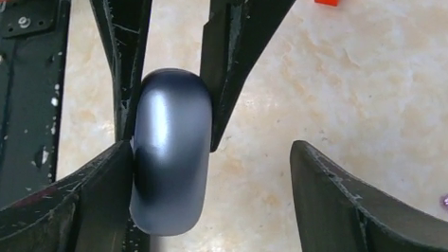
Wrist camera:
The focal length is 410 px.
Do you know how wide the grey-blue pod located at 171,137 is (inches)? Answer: 1.0 inches
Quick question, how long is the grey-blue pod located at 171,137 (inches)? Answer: 2.3 inches
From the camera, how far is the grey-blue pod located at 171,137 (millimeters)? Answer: 137 millimeters
